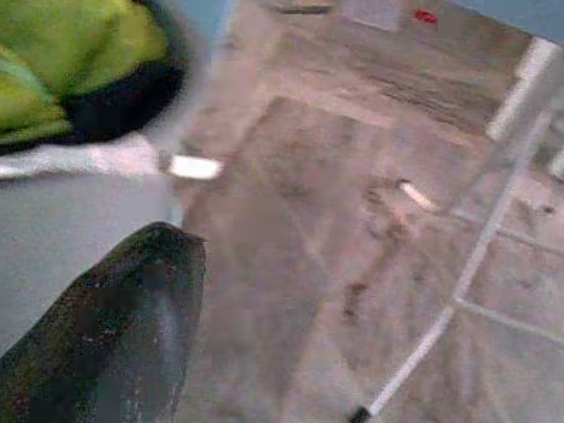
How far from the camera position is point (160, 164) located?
36.5 cm

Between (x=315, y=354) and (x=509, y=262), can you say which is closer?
(x=315, y=354)

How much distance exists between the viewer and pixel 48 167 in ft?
0.988

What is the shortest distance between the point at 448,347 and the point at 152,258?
97.7 centimetres

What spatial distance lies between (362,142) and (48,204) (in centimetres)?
107.1

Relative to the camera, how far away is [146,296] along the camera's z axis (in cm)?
7.6

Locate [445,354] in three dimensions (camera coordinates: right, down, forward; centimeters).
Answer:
(28.4, 24.9, 97.0)

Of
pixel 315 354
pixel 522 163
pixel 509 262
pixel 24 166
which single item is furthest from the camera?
pixel 509 262

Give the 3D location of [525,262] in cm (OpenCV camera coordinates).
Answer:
(51.0, 10.8, 115.7)

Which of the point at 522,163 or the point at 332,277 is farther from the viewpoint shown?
the point at 332,277

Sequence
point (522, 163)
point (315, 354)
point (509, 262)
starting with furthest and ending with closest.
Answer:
point (509, 262) → point (315, 354) → point (522, 163)

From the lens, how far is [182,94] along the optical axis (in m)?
0.402

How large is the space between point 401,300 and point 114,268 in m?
0.996

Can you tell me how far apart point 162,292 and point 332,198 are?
3.663 feet

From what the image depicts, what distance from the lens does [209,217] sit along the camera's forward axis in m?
1.104

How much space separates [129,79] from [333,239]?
0.711 metres

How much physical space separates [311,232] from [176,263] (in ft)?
3.382

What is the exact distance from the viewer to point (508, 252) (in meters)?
1.169

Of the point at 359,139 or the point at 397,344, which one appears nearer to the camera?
the point at 397,344

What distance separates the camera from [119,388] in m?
0.068

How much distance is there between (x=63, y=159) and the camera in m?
0.308

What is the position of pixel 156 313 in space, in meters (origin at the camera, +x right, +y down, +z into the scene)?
(-0.016, 0.014, 0.078)

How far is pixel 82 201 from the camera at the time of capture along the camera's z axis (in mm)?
337
